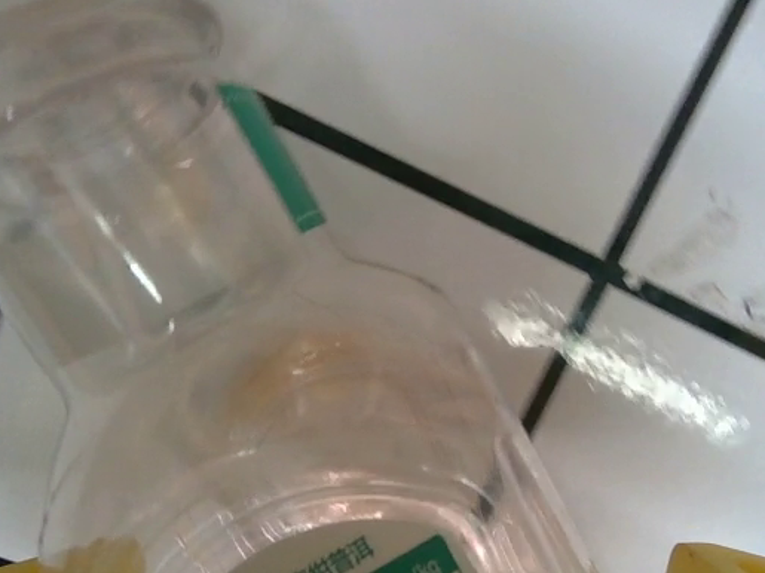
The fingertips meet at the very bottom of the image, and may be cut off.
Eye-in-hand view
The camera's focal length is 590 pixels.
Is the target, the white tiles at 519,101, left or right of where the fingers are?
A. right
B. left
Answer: A.
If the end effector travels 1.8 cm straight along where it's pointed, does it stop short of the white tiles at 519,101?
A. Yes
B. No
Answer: A.
